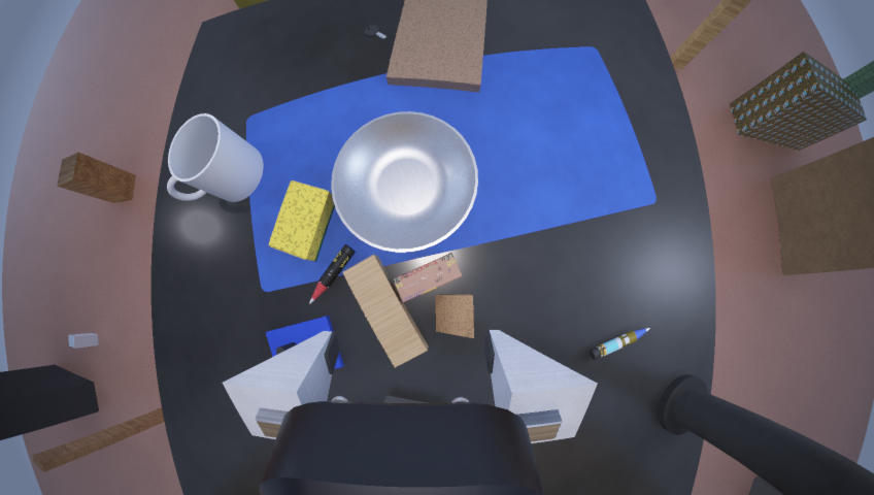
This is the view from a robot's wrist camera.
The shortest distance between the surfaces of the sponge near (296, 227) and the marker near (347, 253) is 20 mm.
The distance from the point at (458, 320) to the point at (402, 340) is 67 mm.
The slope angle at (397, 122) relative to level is 55 degrees.
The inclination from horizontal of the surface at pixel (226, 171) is 90 degrees.
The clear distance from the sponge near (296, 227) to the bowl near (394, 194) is 6 mm.
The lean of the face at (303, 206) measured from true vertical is 90 degrees.
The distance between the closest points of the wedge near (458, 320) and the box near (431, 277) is 7 mm.
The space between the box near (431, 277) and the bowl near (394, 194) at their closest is 17 mm.
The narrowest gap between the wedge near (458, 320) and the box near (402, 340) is 17 mm.
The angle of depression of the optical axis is 84 degrees.
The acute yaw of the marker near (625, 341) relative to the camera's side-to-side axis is 17 degrees.
